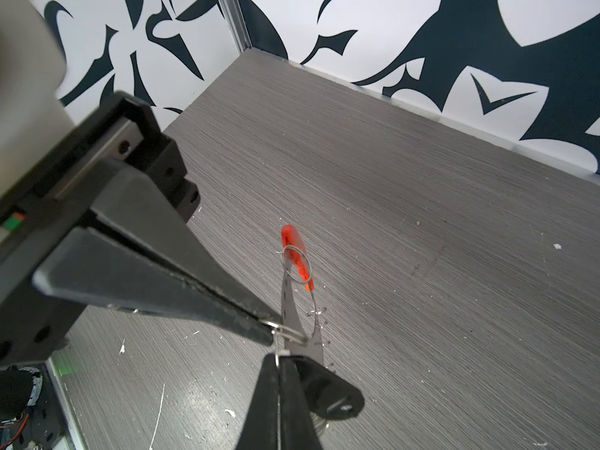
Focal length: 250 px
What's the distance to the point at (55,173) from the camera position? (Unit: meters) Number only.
0.085
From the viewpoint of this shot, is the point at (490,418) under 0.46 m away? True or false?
true
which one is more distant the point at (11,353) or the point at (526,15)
point at (526,15)
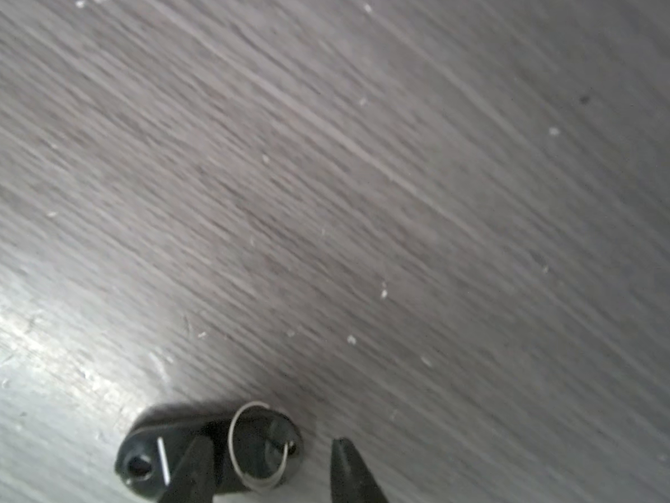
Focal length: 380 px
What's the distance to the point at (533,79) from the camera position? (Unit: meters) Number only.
0.103
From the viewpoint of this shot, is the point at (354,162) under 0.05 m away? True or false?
false
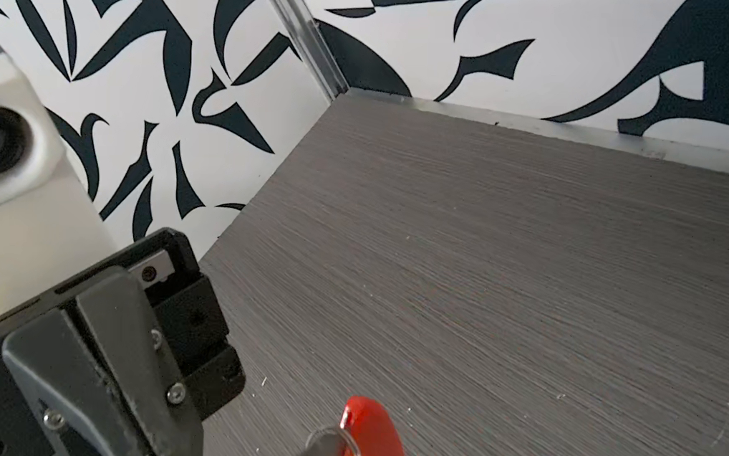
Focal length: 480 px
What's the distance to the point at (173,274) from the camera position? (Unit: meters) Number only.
0.176
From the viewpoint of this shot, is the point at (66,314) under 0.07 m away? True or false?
false
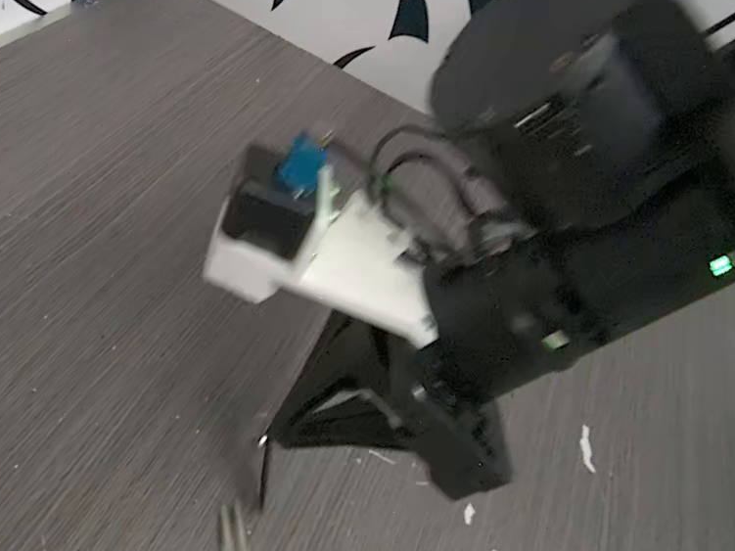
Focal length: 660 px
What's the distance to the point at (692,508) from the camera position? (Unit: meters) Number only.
0.483
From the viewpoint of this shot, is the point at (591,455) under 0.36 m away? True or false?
false
